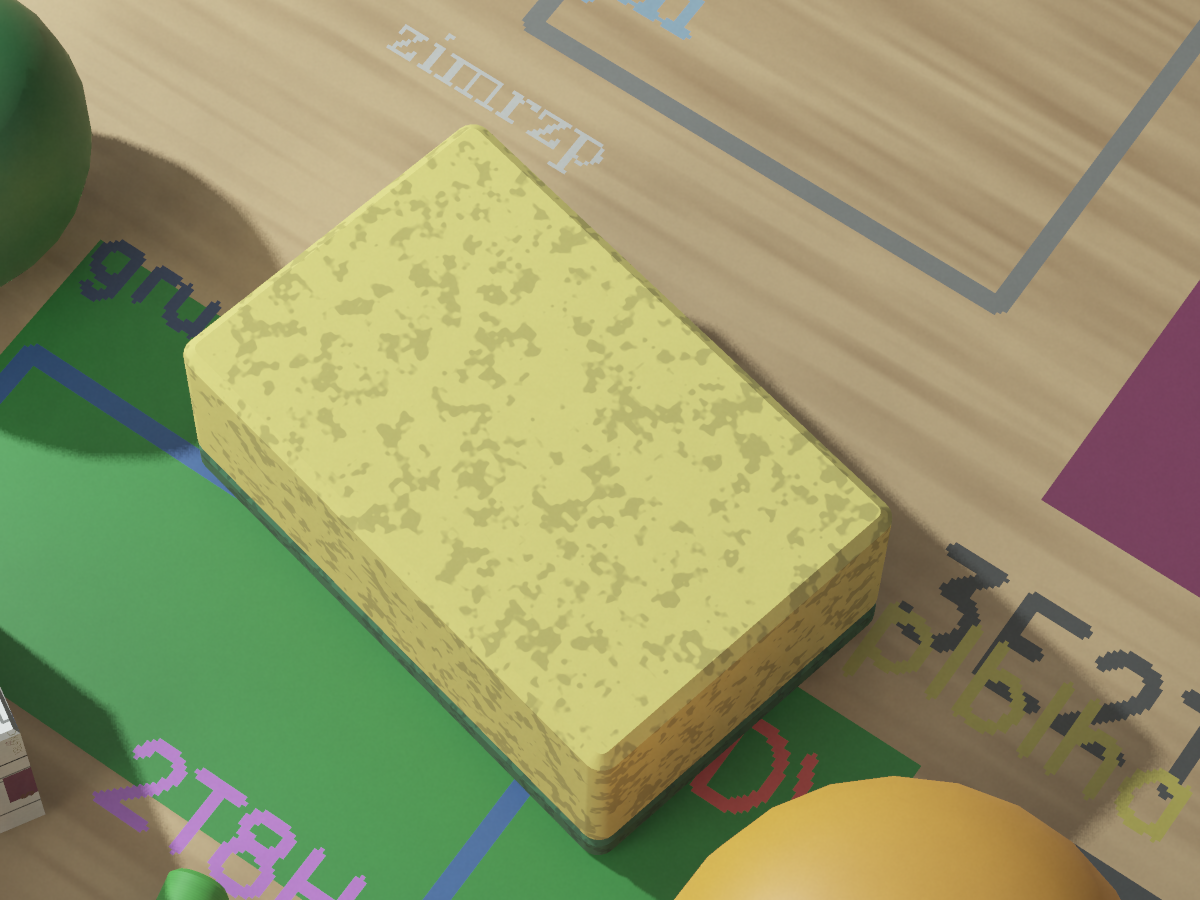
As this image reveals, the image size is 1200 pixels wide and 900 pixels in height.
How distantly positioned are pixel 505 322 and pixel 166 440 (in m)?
0.07

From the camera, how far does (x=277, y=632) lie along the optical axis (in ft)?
2.17

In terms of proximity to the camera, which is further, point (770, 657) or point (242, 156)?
point (242, 156)

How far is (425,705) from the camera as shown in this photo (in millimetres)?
657

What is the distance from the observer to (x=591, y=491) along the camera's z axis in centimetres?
63.0

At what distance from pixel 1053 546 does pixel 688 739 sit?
0.08 m

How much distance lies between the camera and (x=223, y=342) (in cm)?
64.1

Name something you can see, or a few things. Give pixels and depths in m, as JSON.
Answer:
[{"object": "sponge", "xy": [537, 485], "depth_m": 0.631}]

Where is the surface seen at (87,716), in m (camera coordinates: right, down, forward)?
(-0.085, 0.044, 0.655)

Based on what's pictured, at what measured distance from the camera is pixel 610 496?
24.80 inches

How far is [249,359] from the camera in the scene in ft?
2.10

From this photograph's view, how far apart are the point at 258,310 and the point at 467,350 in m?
0.04

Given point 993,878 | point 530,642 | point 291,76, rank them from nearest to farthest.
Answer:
point 993,878 < point 530,642 < point 291,76

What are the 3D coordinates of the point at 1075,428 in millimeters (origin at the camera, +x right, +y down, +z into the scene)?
(82, -4, 682)

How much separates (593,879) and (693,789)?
0.02m

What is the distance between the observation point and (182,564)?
0.67m

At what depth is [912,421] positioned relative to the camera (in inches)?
26.85
